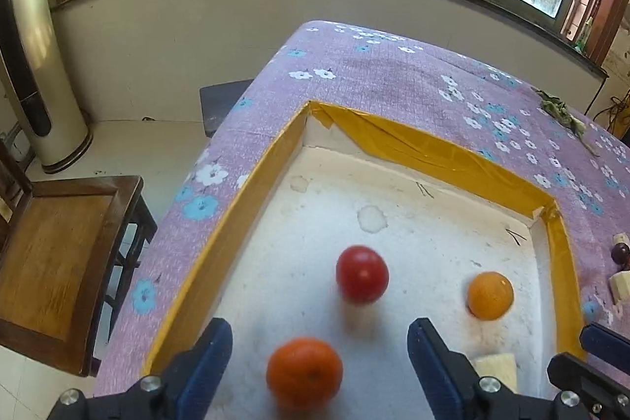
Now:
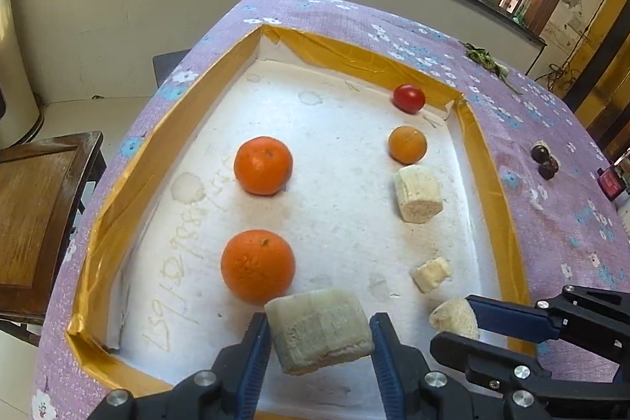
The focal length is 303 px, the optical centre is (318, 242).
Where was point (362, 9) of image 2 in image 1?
[427, 49]
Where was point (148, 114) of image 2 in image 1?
[163, 239]
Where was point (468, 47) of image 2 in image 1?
[542, 96]
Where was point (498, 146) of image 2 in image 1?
[583, 257]
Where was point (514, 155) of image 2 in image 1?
[597, 266]
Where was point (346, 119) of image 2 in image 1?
[417, 254]
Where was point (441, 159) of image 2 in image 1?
[523, 298]
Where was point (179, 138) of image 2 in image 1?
[194, 325]
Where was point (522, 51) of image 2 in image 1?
[585, 84]
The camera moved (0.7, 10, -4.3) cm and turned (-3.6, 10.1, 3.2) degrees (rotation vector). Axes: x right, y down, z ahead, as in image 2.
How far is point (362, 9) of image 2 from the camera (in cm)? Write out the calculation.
Same point in image 1: (427, 49)
Lens distortion: too large to triangulate
Depth ≈ 48.8 cm
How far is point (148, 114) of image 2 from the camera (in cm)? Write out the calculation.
Same point in image 1: (163, 239)
Lens distortion: too large to triangulate
Depth ≈ 20.6 cm
